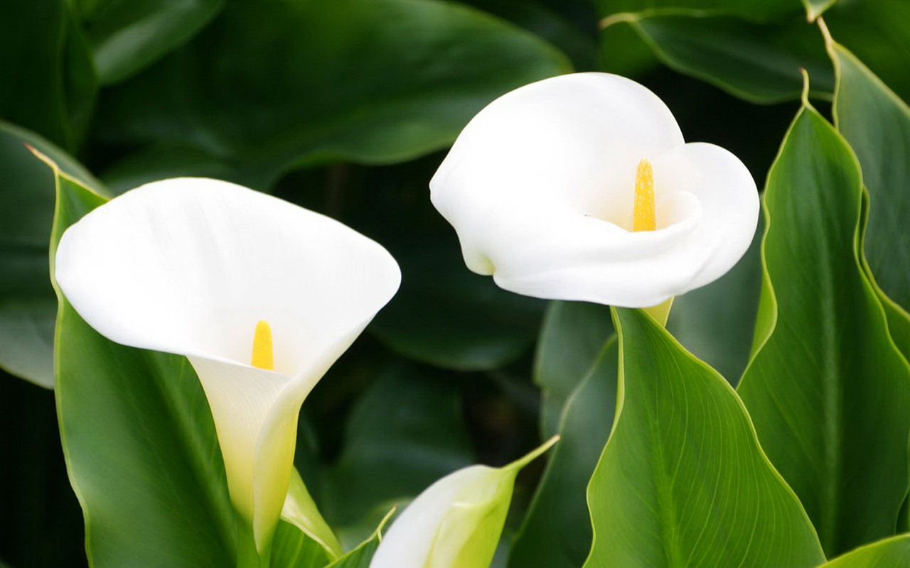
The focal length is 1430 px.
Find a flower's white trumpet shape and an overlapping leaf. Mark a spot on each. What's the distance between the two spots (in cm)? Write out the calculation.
Flower's white trumpet shape: pixel (230, 309), depth ~ 43.6 cm
Overlapping leaf: pixel (687, 470), depth ~ 43.5 cm
Difference across the image ~ 14.8 cm
Depth difference = 43.6 - 43.5 = 0.1 cm
Total distance = sqrt(difference across the image**2 + depth difference**2) = sqrt(14.8**2 + 0.1**2) = 14.8 cm
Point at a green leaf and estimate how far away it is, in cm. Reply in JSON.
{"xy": [150, 447], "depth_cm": 48.4}
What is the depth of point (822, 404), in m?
0.500
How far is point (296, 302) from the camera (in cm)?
43.5
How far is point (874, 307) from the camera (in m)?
0.474
